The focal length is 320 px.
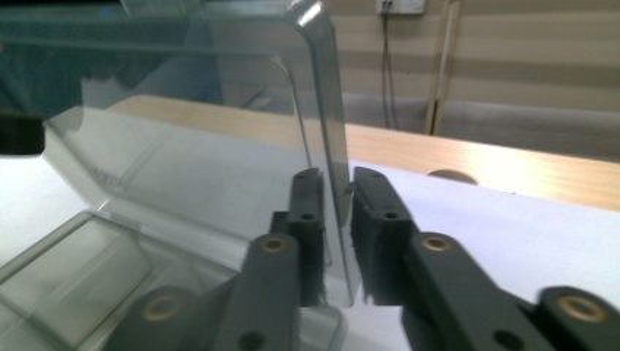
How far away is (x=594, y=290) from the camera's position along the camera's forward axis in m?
0.184

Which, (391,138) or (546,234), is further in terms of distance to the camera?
(391,138)

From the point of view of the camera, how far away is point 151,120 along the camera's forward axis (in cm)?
15.5

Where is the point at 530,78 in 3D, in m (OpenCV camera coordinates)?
(0.848, -0.372, 1.212)

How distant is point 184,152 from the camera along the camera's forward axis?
0.167 metres

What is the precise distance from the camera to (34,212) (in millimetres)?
289

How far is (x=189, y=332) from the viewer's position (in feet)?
0.172

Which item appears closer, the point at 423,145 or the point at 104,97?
the point at 104,97

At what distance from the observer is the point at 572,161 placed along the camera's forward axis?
315 millimetres

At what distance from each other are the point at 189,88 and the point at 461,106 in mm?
1600

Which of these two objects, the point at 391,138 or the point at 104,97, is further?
the point at 391,138

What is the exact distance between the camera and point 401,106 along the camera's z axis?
1458 mm

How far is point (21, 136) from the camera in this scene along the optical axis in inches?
6.92

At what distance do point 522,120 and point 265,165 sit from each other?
5.427 ft

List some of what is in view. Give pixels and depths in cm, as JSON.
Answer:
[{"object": "lid", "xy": [220, 146], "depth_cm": 14.6}]

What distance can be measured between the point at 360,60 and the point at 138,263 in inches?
52.68

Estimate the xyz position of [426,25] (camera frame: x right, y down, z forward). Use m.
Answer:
(0.451, -0.578, 1.222)

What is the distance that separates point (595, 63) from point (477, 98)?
38.0 cm
